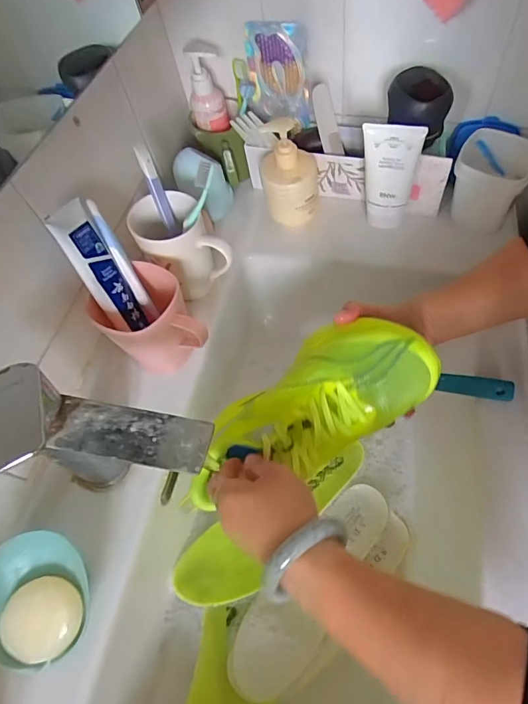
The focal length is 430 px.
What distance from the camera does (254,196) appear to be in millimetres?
657

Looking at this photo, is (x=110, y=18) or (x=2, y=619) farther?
(x=110, y=18)

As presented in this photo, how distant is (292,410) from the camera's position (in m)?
0.413

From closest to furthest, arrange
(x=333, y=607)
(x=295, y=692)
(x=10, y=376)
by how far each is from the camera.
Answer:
(x=333, y=607) → (x=10, y=376) → (x=295, y=692)

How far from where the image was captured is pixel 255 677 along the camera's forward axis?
0.458 meters

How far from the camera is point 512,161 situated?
0.514m

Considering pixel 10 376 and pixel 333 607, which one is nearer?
pixel 333 607

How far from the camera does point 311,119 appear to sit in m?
0.623

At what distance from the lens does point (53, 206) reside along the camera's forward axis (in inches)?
17.95

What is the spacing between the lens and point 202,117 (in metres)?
0.592

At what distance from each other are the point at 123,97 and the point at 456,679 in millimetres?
580

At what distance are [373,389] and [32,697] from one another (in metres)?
0.391

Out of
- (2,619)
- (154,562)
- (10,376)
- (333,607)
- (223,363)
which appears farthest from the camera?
(223,363)

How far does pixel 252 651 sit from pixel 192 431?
282 mm

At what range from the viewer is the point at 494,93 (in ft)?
1.665

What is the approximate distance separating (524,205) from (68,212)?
62.4cm

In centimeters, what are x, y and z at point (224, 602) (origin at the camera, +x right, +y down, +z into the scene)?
(-3.6, 26.8, 49.0)

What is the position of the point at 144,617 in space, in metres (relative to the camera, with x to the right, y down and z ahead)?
(-0.117, 0.276, 0.492)

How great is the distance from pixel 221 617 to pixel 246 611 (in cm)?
2.9

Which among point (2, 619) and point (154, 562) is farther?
point (154, 562)

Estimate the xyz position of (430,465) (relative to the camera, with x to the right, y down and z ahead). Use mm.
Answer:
(218, 144, 526)

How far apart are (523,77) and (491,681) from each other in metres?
0.629

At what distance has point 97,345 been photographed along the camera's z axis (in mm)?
533
